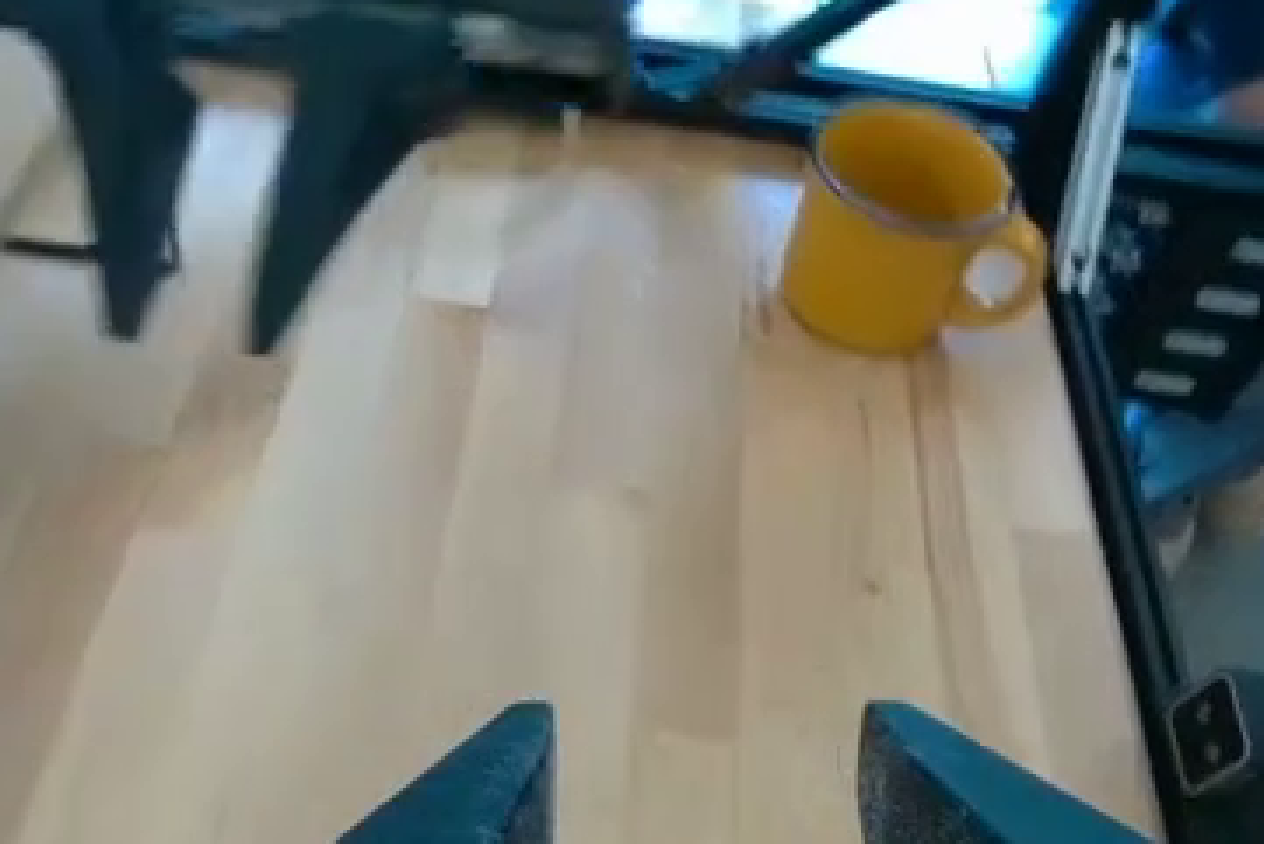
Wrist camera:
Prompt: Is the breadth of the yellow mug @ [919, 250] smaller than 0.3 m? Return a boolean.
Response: True

